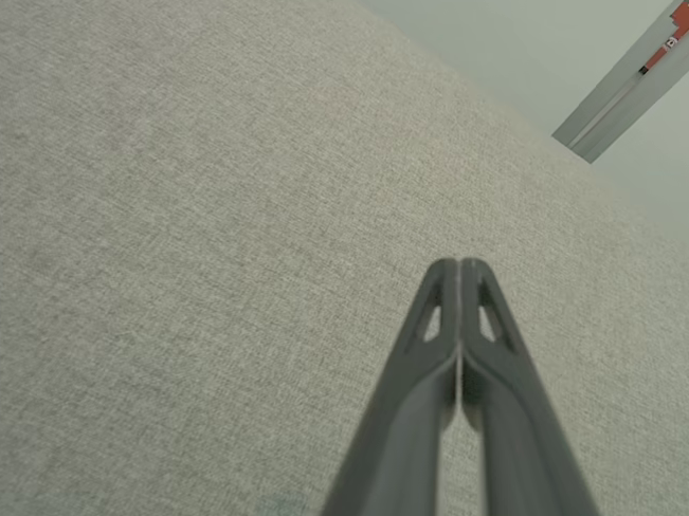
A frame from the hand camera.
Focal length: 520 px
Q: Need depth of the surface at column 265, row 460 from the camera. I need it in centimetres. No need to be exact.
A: 17 centimetres.
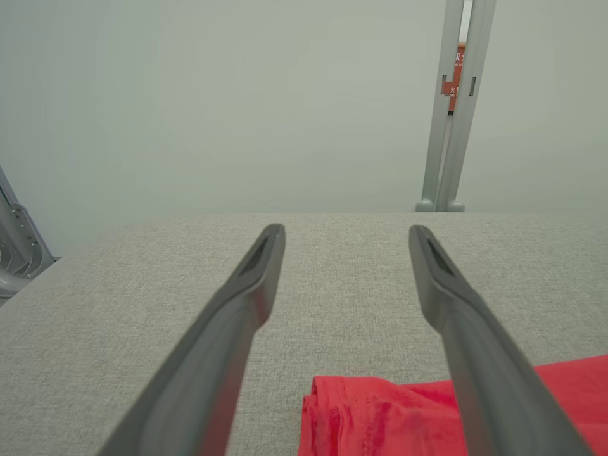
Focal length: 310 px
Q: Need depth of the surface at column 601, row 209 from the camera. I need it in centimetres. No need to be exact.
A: 62 centimetres.
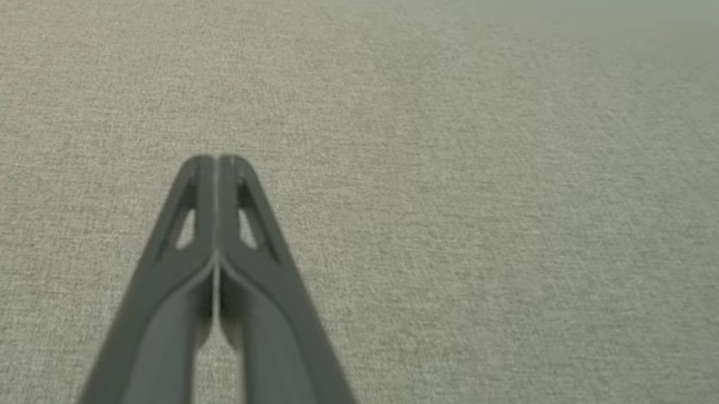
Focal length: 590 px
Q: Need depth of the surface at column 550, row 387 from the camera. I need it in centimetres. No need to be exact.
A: 23 centimetres.
